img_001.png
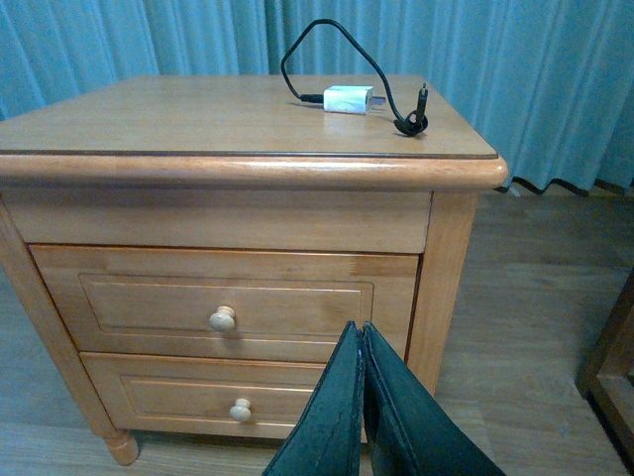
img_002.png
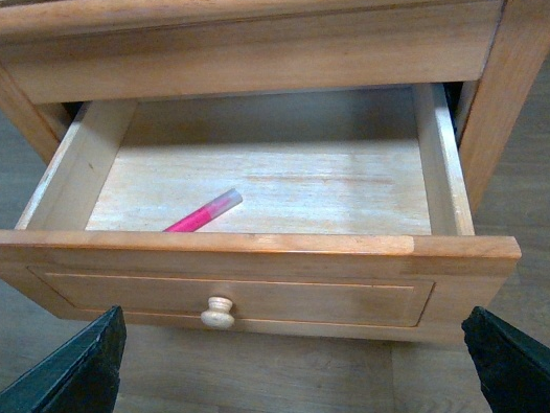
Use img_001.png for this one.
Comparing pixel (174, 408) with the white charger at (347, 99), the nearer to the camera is the white charger at (347, 99).
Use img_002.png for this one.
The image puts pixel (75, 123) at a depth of 15 inches.
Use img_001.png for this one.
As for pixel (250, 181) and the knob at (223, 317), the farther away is the knob at (223, 317).
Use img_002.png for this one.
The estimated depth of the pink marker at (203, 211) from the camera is 15 inches.
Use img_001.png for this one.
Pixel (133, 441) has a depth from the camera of 22 inches.
